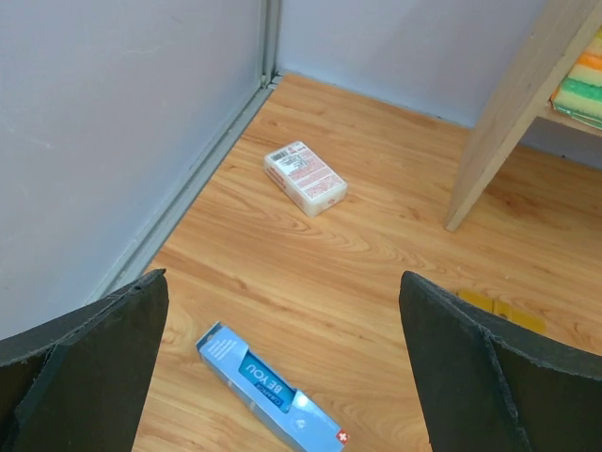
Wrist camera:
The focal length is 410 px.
By my estimate, the point at [86, 32] is 13.5 inches from the camera.
The depth of the point at [530, 204] exceeds that of the point at [244, 331] by 7.3 inches.
In the comparison between the point at [486, 418] and the point at [395, 45], the closer to the camera is the point at [486, 418].
As the crow flies, the point at [530, 204] to the point at [486, 418] is 24.9 inches.
Checking the point at [541, 349] against the point at [300, 164], the one with less depth is the point at [541, 349].
